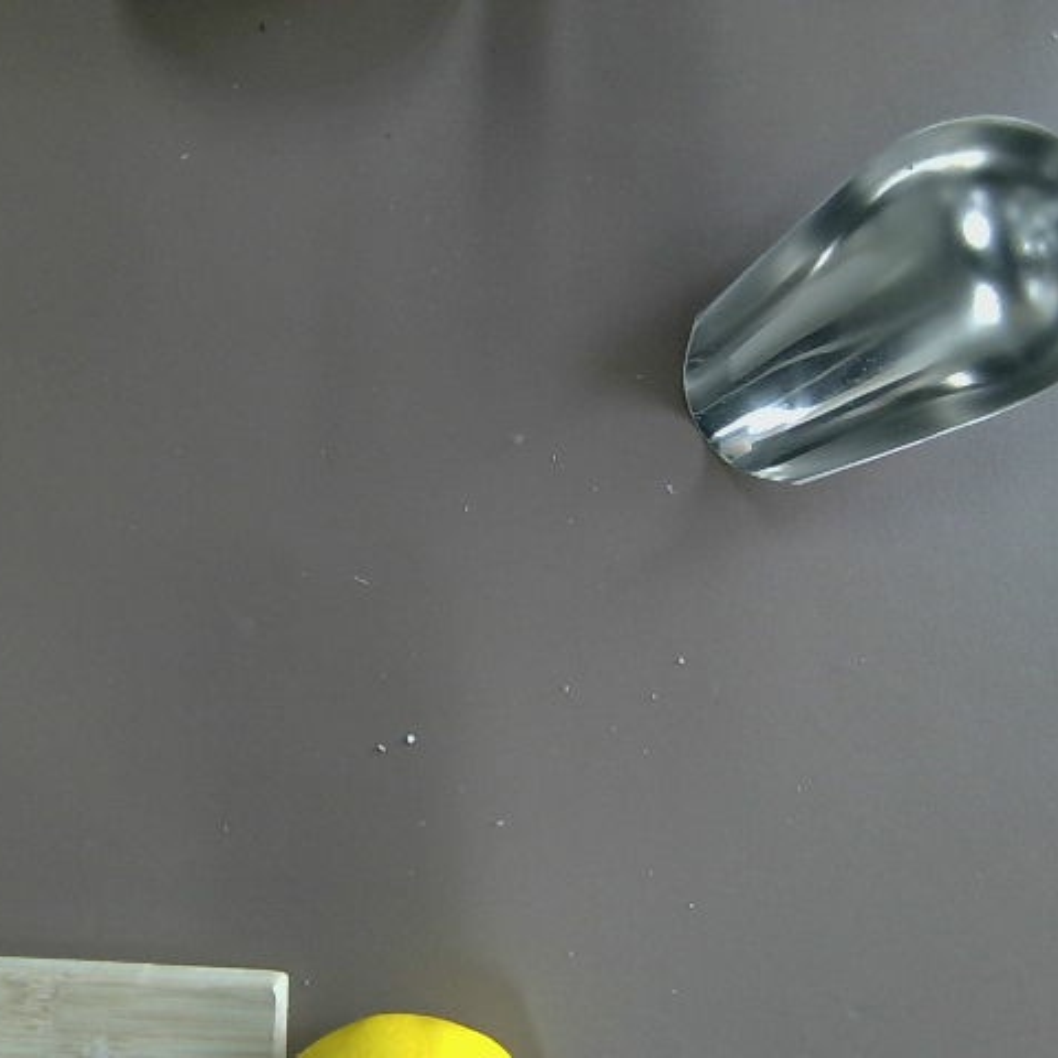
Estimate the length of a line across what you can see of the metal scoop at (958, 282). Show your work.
Real size ≈ 9.5 cm
Edge pixels: (891, 147), (1019, 403)
Size in the image = √((1019 - 891)² + (403 - 147)²) = 286 px
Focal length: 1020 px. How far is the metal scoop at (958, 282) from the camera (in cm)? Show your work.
Distance = focal length · real size / size in the image = 1020 · 9.5 / 286 = 33.9 cm
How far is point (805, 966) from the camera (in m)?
0.365
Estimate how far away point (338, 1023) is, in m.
0.368
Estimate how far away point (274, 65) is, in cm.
39.0
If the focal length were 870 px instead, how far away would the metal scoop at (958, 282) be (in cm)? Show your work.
Distance = focal length · real size / size in the image = 870 · 9.5 / 286 = 28.9 cm
